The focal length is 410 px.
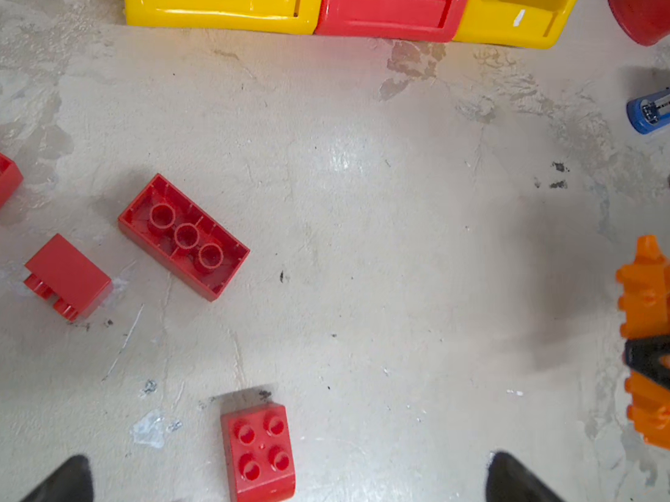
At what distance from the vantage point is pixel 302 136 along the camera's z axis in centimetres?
28.2

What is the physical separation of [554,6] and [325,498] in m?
0.406

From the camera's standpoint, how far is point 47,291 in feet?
0.594

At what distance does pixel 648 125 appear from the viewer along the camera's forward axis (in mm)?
473

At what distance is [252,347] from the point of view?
9.35 inches

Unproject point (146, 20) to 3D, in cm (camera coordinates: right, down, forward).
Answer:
(-10.7, -12.2, 21.7)

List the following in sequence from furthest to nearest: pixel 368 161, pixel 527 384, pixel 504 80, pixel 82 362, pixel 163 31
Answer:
pixel 504 80
pixel 527 384
pixel 368 161
pixel 163 31
pixel 82 362

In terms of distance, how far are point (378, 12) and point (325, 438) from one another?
10.41 inches

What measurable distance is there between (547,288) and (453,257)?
0.316 ft

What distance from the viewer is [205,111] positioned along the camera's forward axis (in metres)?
0.253

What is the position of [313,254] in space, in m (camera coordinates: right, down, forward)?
(-0.016, 0.002, 0.268)

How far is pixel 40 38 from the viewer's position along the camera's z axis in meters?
0.215

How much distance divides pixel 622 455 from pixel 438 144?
0.272m

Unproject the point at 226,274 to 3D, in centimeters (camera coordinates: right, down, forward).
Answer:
(-6.2, 1.2, 22.5)

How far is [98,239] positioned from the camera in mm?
210

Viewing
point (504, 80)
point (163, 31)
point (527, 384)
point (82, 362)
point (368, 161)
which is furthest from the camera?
point (504, 80)

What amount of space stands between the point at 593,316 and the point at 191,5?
15.13 inches

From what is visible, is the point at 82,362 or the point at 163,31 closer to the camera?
the point at 82,362

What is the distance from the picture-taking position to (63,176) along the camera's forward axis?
20.8cm

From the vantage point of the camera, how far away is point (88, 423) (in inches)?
7.57

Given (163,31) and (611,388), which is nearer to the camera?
(163,31)

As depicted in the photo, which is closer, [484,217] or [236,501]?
[236,501]

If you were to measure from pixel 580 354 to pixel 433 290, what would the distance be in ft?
0.488
